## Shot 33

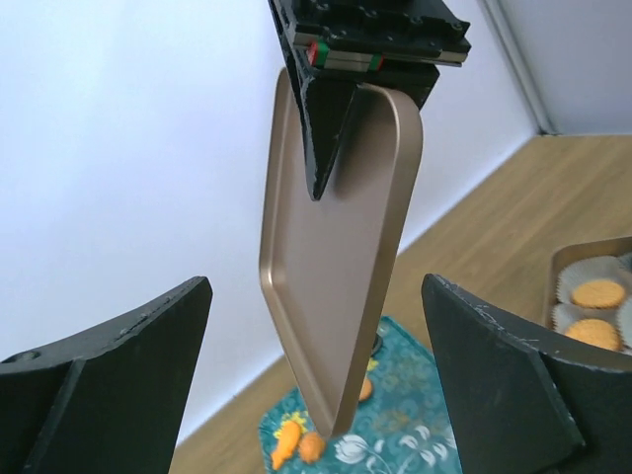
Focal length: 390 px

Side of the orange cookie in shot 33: right.
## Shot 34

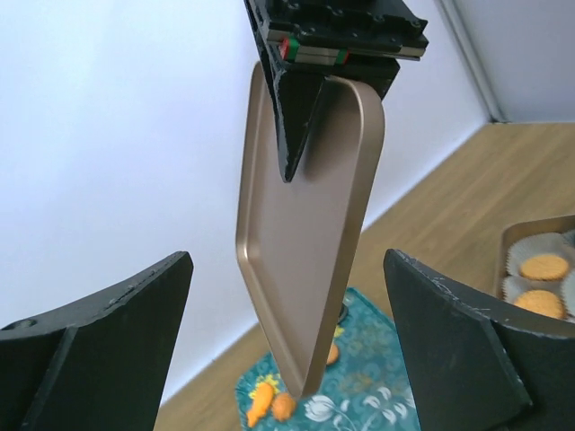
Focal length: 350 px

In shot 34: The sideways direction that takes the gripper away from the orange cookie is left.
